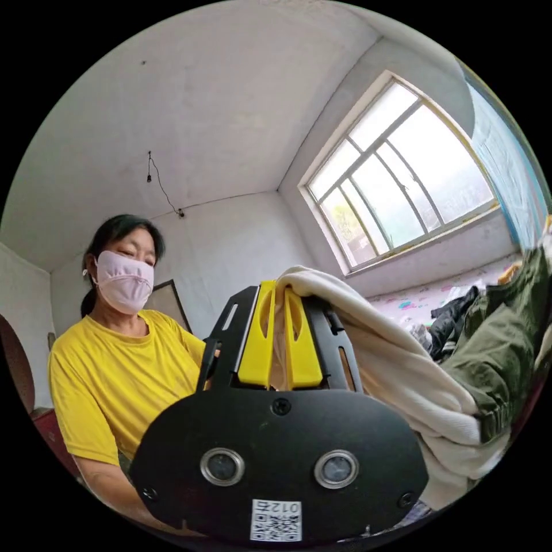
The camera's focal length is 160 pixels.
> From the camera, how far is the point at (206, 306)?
2.33 meters
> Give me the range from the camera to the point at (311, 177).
2.25 meters
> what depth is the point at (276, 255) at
2.76 meters
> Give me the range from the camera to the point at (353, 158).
1.54 meters
